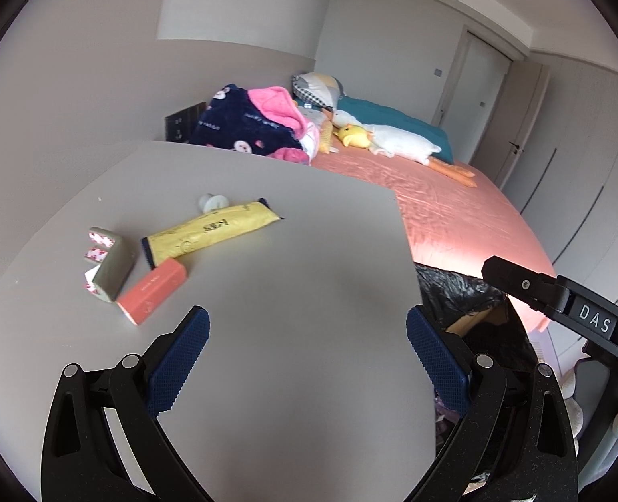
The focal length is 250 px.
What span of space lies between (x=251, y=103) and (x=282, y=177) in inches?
11.14

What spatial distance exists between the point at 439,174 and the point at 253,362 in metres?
1.670

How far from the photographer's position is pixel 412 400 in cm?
16.3

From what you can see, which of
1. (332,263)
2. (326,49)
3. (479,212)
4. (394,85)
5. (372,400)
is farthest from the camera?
(394,85)

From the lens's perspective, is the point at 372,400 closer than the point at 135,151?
Yes

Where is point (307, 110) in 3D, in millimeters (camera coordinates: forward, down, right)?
(1481, -948, -7)

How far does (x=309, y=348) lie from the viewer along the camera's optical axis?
186 millimetres

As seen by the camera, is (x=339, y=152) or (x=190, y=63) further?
(x=339, y=152)

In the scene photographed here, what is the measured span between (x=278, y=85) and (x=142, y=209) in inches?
51.11

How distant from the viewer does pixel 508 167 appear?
1.915 metres

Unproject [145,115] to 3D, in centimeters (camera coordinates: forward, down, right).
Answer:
(34.6, -25.9, -31.6)

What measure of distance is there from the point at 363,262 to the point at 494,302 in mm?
392

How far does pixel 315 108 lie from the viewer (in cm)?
159.4

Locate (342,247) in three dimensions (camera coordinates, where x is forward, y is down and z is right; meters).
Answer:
(0.278, -0.004, 0.037)

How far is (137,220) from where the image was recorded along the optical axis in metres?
0.239

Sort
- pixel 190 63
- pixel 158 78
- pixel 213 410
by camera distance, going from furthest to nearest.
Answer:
1. pixel 190 63
2. pixel 158 78
3. pixel 213 410

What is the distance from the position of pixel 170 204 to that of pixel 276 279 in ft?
0.565

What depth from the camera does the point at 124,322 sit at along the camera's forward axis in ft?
0.513

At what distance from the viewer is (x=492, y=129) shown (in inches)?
87.84

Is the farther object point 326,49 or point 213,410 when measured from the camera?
point 326,49

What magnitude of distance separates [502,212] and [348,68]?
2.184 meters

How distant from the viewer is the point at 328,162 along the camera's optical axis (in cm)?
112.3

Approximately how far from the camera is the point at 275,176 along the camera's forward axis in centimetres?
36.3
